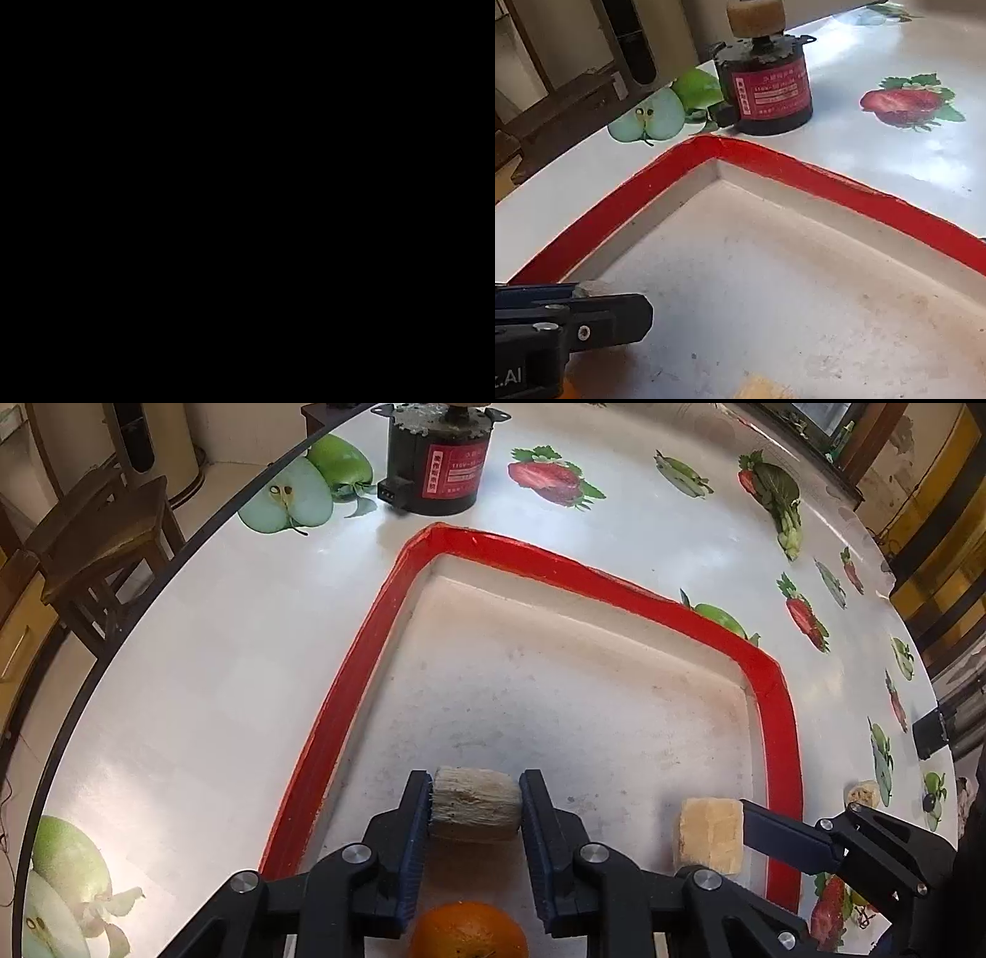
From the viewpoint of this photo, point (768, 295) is 7.2 inches away.
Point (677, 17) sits 72.6 inches from the camera.
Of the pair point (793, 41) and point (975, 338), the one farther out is point (793, 41).
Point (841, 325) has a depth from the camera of 6.4 inches.
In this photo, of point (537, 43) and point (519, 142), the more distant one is point (537, 43).
